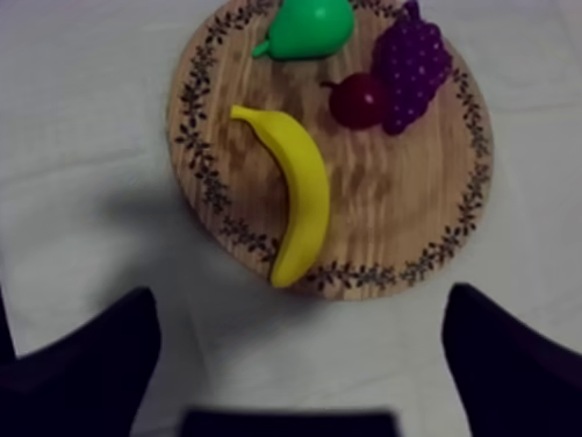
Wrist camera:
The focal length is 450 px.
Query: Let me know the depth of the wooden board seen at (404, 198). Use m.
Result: 0.386 m
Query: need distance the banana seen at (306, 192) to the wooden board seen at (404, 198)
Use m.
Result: 0.105 m
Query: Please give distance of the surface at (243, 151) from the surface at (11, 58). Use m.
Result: 0.229 m
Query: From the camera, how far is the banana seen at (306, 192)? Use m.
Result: 0.330 m
